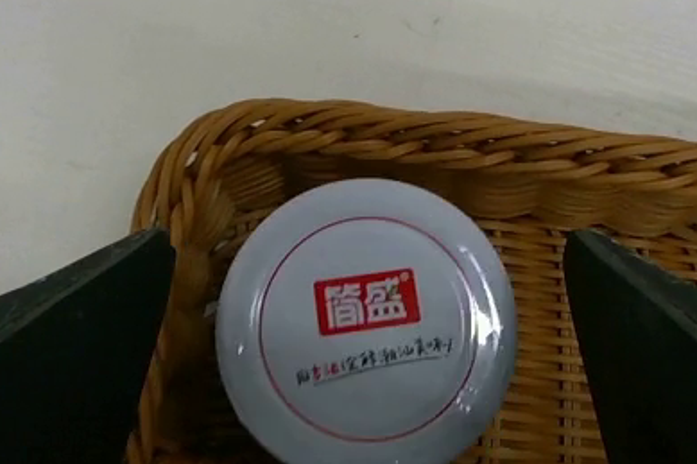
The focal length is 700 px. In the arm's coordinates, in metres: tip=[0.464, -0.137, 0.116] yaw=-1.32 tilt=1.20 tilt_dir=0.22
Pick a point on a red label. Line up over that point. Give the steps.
Red label: pixel (373, 301)
Going straight down, the gripper lands at: (364, 247)
Gap right in the image ≈ 0.002 m
Gap up in the image ≈ -0.013 m
Image right, in the arm's axes = (cos(yaw), sin(yaw)) = (cos(-1.32), sin(-1.32)) = (0.248, -0.969)
Image up, in the arm's axes = (-sin(yaw), cos(yaw)) = (0.969, 0.248)
Move = gap right * image right + gap up * image up = 0.002 * (0.248, -0.969) + (-0.013) * (0.969, 0.248) = (-0.012, -0.005) m
Target = tip + move = (0.464, -0.137) + (-0.012, -0.005) = (0.452, -0.142) m
Distance to move = sqrt((-0.012)^2 + (-0.005)^2) = 0.013 m
Already lined up (within 0.02 m)? 0.013 < 0.02, so yes
